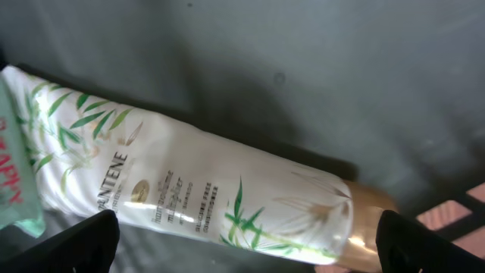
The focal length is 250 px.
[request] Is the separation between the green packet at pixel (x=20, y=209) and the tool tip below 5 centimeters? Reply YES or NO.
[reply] NO
